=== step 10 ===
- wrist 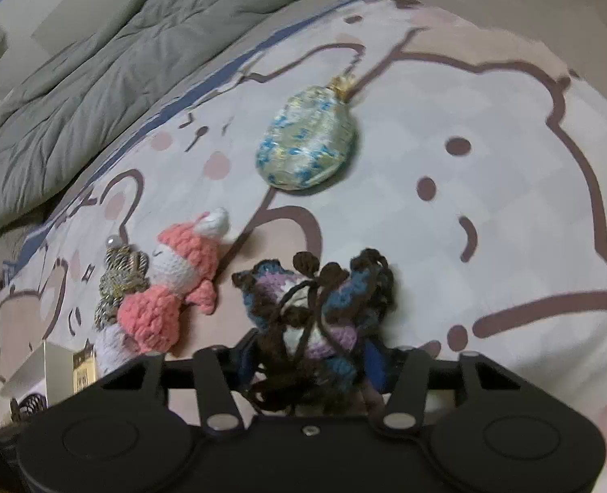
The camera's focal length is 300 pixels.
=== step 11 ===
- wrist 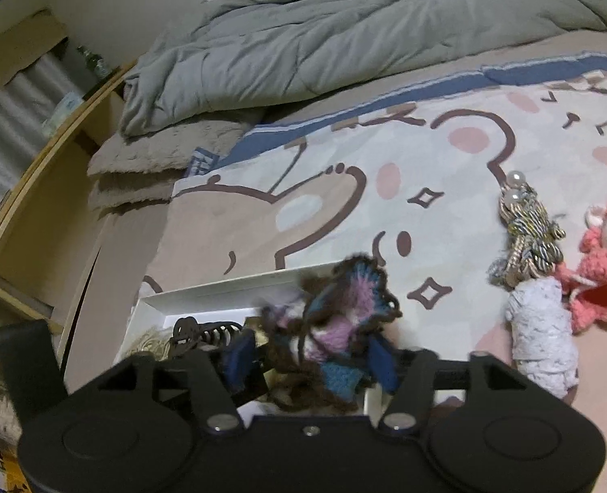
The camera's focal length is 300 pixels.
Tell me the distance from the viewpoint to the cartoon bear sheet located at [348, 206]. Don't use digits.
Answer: Thirty-two centimetres
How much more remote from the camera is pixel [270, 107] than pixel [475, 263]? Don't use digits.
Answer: Forty-three centimetres
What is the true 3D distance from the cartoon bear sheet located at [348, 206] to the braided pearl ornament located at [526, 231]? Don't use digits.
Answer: Nineteen centimetres
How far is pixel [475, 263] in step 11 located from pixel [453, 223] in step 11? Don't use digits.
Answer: Five centimetres
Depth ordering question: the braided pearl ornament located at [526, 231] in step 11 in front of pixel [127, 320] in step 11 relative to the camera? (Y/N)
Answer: Y
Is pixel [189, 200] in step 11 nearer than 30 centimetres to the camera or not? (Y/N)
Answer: N
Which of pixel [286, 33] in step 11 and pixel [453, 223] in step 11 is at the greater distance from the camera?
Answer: Pixel [286, 33] in step 11
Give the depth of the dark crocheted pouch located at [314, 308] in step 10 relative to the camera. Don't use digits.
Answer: Twelve centimetres
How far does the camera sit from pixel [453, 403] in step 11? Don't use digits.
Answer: Fifteen centimetres
